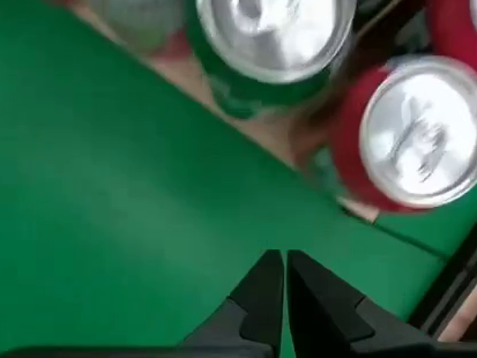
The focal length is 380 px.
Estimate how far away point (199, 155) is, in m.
0.301
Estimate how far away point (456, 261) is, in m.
0.323
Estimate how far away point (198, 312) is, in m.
0.317
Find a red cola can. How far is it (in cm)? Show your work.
Location: (415, 134)
Endpoints: (379, 207), (453, 61)
Apparent size = √((453 − 379)² + (207 − 61)²) = 164 px
Actual size ≈ 6.2 cm
Depth = focal length × actual size ÷ apparent size = 380 × 6.2 ÷ 164 = 14.4 cm
